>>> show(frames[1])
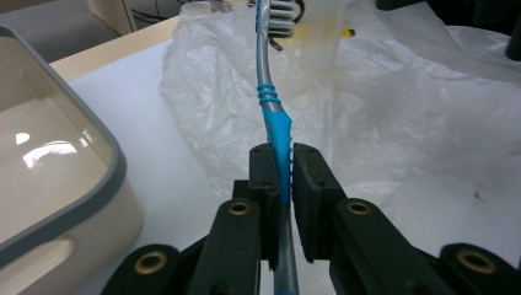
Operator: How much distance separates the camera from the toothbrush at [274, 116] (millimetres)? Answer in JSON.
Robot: {"answer_mm": 102}
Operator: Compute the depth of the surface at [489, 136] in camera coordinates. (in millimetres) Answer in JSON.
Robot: {"answer_mm": 319}
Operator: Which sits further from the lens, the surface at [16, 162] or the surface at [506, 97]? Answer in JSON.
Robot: {"answer": "surface at [506, 97]"}
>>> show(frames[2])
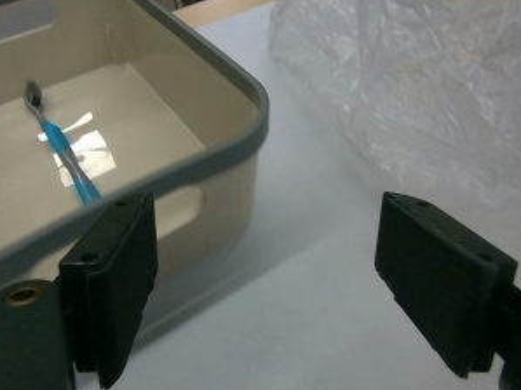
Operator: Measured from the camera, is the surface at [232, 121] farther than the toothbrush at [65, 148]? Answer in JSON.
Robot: {"answer": false}
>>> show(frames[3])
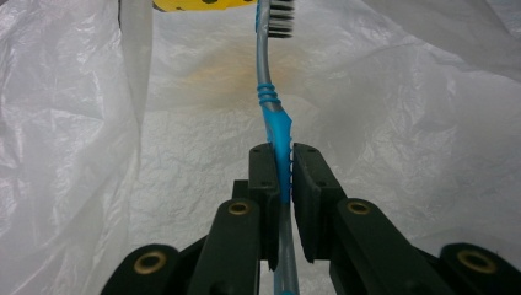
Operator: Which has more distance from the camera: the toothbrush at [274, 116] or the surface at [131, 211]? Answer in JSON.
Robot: {"answer": "surface at [131, 211]"}
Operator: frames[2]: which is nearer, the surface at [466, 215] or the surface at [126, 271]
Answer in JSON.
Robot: {"answer": "surface at [126, 271]"}
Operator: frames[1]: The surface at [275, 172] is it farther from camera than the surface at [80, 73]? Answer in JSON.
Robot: {"answer": false}
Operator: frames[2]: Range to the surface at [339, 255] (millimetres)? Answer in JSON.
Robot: {"answer_mm": 238}
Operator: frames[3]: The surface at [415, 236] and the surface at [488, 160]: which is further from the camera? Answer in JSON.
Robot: {"answer": "surface at [488, 160]"}
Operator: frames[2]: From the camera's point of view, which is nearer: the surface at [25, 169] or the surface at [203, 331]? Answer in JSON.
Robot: {"answer": "surface at [203, 331]"}
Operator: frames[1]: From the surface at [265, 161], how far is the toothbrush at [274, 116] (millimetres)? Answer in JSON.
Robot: {"answer_mm": 20}
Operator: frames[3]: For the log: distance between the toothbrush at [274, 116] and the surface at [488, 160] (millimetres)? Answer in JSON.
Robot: {"answer_mm": 196}
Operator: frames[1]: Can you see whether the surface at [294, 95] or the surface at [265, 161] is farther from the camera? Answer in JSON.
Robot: {"answer": "surface at [294, 95]"}
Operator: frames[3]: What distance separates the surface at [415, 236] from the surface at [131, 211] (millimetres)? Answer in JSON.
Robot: {"answer_mm": 190}
